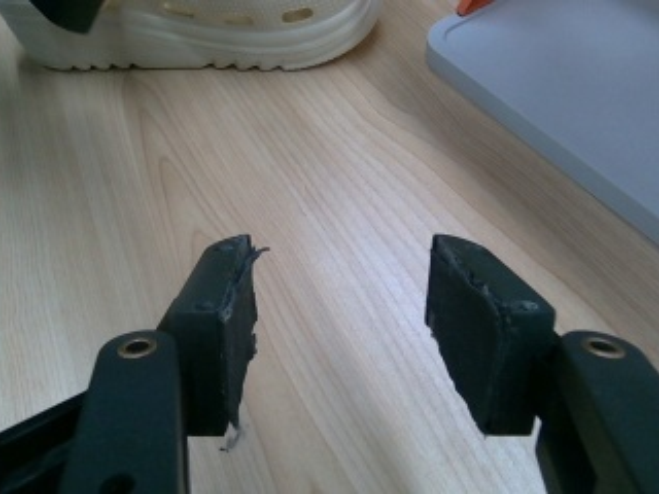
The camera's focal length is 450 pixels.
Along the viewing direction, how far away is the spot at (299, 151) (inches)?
9.4 inches

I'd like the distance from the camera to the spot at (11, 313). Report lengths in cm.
20.6 centimetres

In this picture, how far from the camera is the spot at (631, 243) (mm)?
192 millimetres

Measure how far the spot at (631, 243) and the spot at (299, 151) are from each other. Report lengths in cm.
15.7 centimetres

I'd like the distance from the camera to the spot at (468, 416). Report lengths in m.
0.163 metres

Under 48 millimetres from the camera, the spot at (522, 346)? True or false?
false

